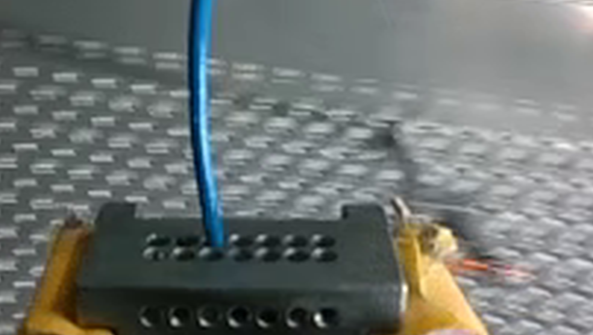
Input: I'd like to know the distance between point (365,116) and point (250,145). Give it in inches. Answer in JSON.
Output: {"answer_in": 2.4}
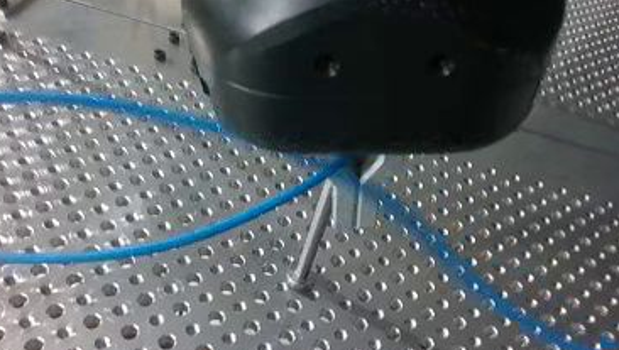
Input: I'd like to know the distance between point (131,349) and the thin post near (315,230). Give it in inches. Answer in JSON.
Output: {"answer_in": 4.4}
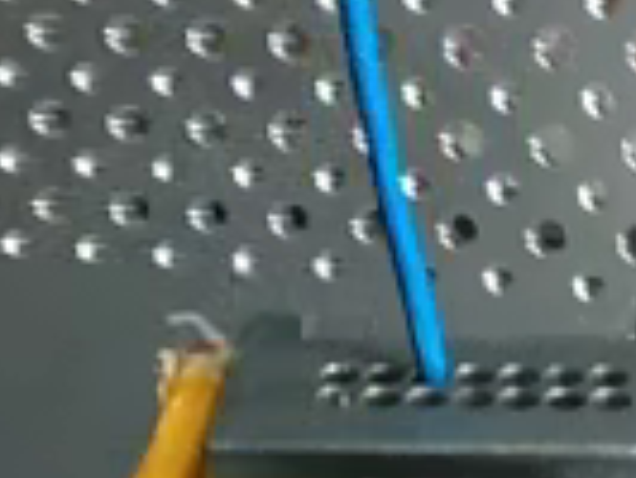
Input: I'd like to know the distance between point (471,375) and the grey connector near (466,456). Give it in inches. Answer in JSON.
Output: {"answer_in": 0.5}
